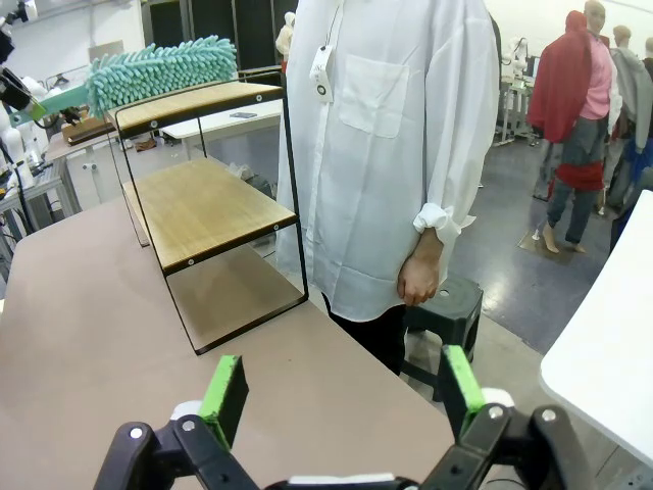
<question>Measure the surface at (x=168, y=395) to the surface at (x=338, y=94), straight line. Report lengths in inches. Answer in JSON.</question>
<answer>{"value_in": 22.7}</answer>
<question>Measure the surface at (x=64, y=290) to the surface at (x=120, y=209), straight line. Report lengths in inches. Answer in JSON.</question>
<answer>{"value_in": 15.0}</answer>
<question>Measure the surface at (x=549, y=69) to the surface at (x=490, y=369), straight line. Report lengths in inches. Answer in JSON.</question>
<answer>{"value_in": 64.7}</answer>
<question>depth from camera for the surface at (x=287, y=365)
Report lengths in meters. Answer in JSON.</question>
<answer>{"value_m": 0.502}</answer>
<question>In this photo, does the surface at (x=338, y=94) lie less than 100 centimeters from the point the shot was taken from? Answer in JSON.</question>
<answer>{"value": true}</answer>
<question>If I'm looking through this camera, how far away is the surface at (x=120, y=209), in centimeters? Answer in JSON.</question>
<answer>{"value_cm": 97.3}</answer>
